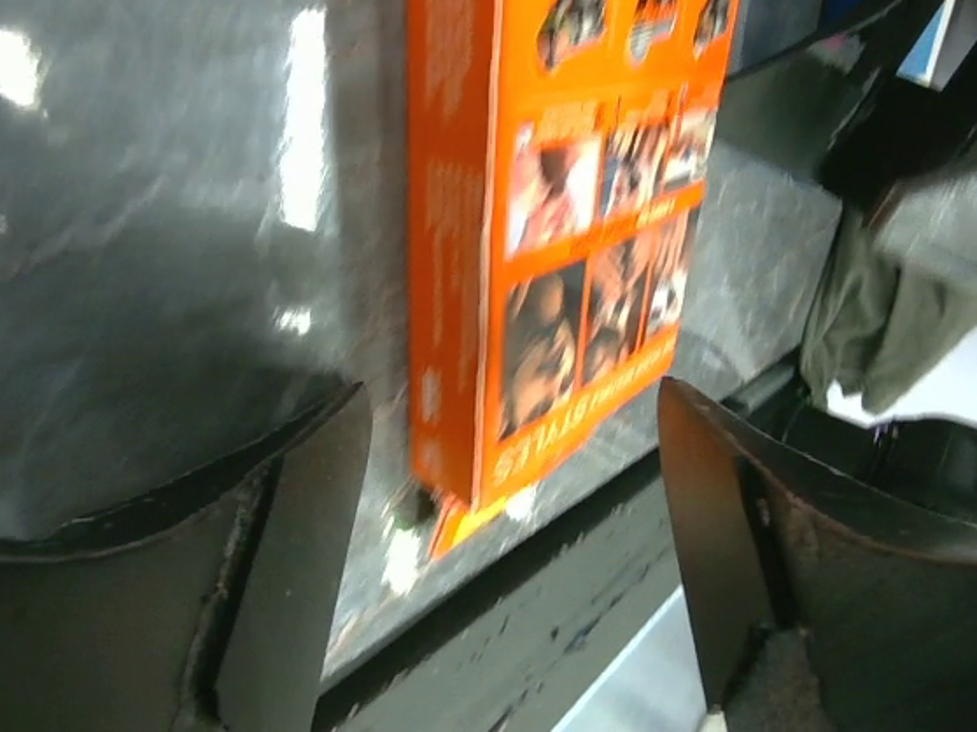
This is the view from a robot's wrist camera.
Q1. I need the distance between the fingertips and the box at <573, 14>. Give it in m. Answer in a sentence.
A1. The separation between the fingertips and the box at <573, 14> measures 0.078 m.

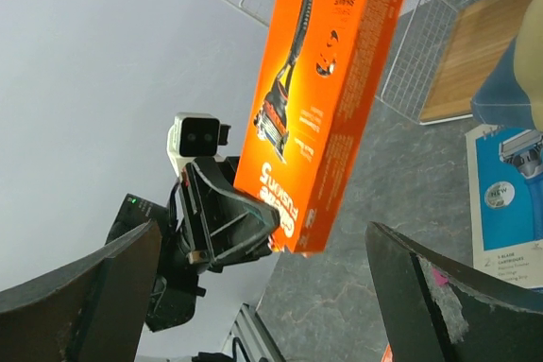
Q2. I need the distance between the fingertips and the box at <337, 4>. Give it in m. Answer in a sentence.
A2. The separation between the fingertips and the box at <337, 4> measures 0.135 m.

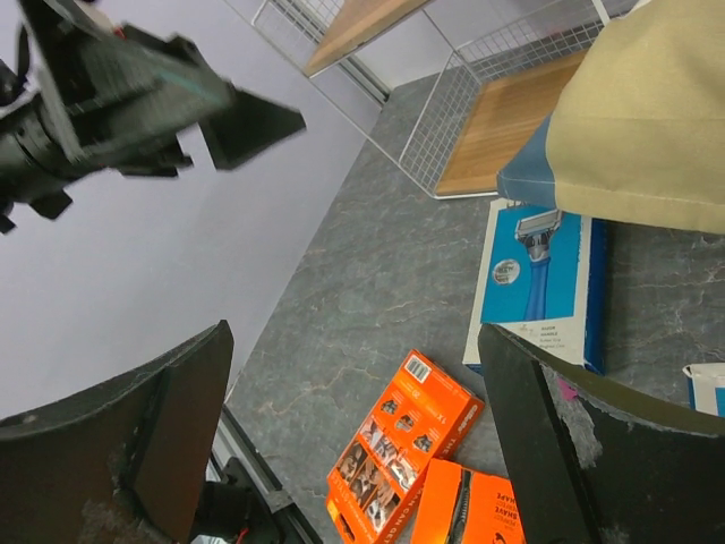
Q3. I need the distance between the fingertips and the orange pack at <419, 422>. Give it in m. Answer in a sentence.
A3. The separation between the fingertips and the orange pack at <419, 422> measures 0.312 m.

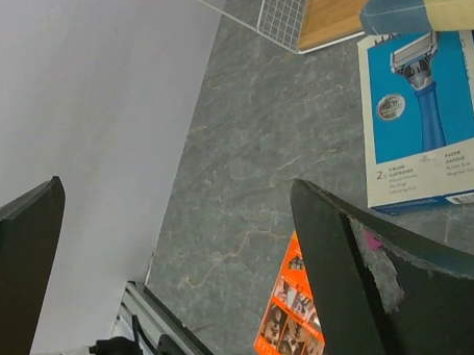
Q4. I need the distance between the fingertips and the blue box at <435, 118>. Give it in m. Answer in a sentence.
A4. The separation between the fingertips and the blue box at <435, 118> measures 0.294 m.

